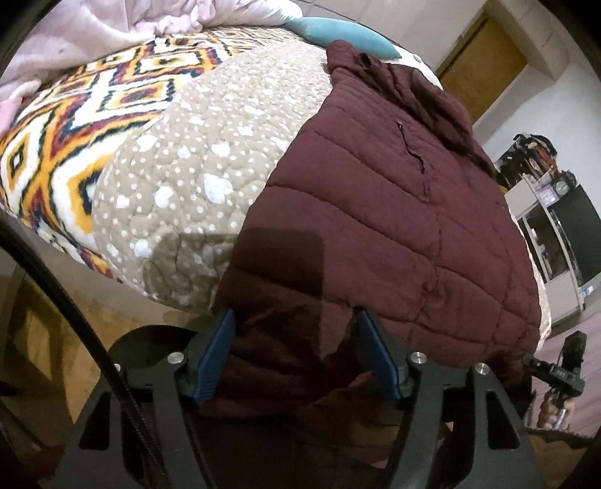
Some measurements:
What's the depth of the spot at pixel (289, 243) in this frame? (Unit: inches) 4.5 inches or so.
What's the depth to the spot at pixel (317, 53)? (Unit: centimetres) Somewhere near 45.0 centimetres.
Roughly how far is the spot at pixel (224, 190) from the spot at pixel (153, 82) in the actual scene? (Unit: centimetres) I'd say 19.5 centimetres.
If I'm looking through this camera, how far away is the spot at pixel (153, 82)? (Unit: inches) The camera is 6.5 inches from the spot at pixel (153, 82).
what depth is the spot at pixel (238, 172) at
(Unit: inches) Close to 5.3 inches.
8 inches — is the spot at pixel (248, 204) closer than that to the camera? yep
